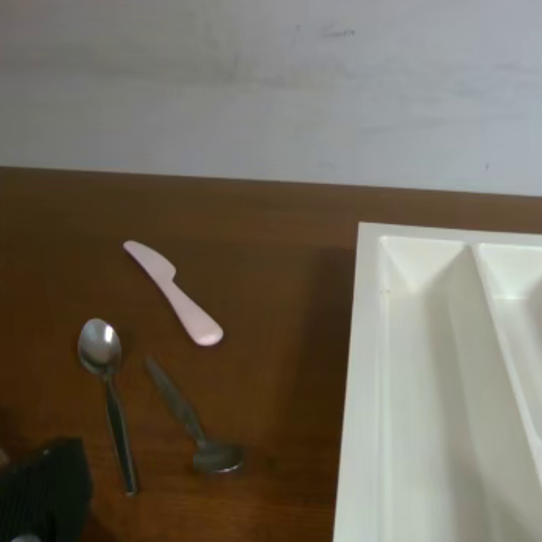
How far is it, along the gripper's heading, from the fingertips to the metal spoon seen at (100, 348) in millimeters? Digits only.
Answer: 220
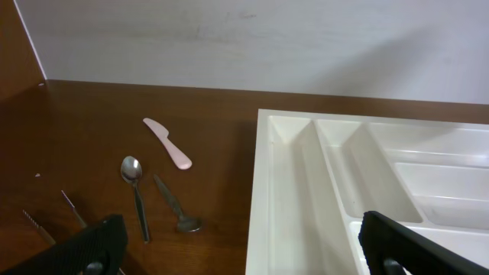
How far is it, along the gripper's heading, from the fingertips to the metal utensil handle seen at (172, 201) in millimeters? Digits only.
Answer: 178
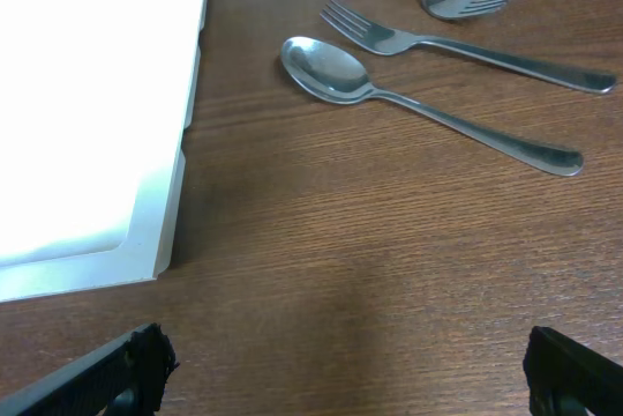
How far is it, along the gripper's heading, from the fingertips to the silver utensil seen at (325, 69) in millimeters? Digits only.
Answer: 202
